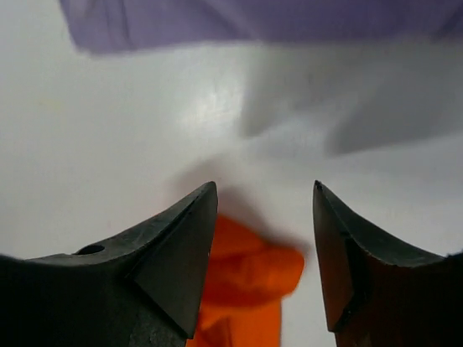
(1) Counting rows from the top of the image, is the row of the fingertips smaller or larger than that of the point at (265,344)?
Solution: Smaller.
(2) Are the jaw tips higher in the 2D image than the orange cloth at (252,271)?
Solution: Yes.
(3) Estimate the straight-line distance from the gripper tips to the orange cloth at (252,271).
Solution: 0.068 m.
